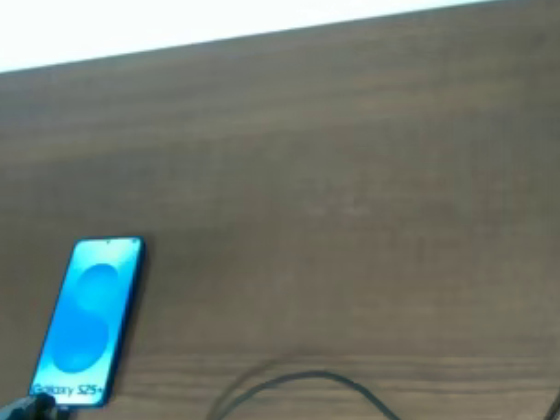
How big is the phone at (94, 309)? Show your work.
True size ≈ 15.6 cm
Edge pixels: (65, 406), (116, 238)
Size in the image = √((116 − 65)² + (406 − 238)²) = 176 px
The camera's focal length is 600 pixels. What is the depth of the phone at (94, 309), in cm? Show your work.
Distance = focal length × true size / size in the image = 600 × 15.6 / 176 = 53.2 cm
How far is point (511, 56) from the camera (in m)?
0.609
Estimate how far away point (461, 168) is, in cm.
55.1
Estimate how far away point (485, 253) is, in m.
0.503
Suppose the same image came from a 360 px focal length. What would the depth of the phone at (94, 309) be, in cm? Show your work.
Distance = focal length × true size / size in the image = 360 × 15.6 / 176 = 31.9 cm
